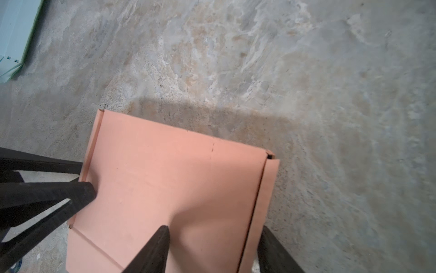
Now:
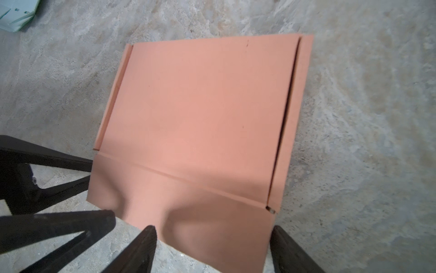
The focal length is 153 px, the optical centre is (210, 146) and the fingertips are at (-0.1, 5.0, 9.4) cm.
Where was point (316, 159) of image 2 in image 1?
[291, 242]
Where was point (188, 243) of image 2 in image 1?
out of view
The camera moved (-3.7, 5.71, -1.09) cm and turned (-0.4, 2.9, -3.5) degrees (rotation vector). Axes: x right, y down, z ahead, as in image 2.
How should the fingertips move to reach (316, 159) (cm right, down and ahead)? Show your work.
Match in image 1: (291, 242)
Lens distortion: small
Without the rotation = (291, 242) rotated by (0.4, -2.9, 3.5) degrees = (275, 243)
Shift in y = 243 − 159 = 84 px
Pixels from centre = 243 − 146 = 97 px
Depth = (focal length × move down − pixels from centre × move ahead) / shift = (153 × 5.71 − 97 × (-1.09)) / 84 = (873.63 − (-105.73)) / 84 = 979.36 / 84 = 11.7 cm
Right of the camera = (x − centre x) × depth / focal length = (316 − 210) × 11.7 / 153 = 8.1 cm
Down from the camera = (y − centre y) × depth / focal length = (159 − 146) × 11.7 / 153 = 1.0 cm
From the fingertips = (right, down, depth) − fingertips = (8.1, 1.0, 11.7) − (-0.1, 5.0, 9.4) = (8.2, -4.0, 2.3) cm
Would closing now pinch that exact spot? no
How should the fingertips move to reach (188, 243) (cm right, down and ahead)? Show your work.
Match in image 1: out of view, so can't triangulate
Depth by eye ≈ 9.7 cm
Right of the camera ≈ -1.3 cm
Down from the camera ≈ 5.7 cm
From the fingertips = (right, down, depth) − fingertips = (-1.3, 5.7, 9.7) − (-0.1, 5.0, 9.4) = (-1.2, 0.7, 0.3) cm
Would closing now pinch that exact spot? yes
